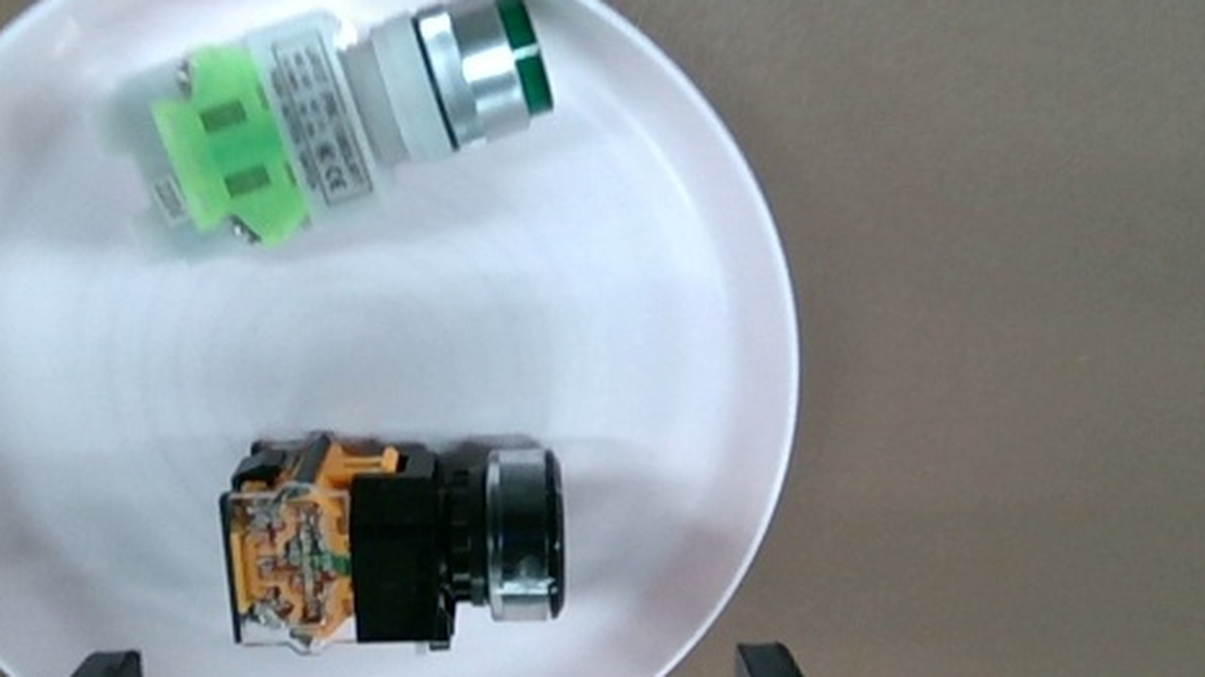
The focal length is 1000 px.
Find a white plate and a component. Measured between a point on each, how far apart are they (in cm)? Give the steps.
White plate: pixel (570, 285), depth ≈ 21.4 cm
Component: pixel (358, 541), depth ≈ 19.4 cm
Gap across the image ≈ 6.6 cm
Depth gap = 21.4 - 19.4 = 2.0 cm
Distance = sqrt(gap across the image^2 + depth gap^2) = sqrt(6.6^2 + 2.0^2) = 6.9 cm
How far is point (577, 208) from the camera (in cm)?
20.9
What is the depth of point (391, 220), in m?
0.209
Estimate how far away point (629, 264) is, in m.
0.212
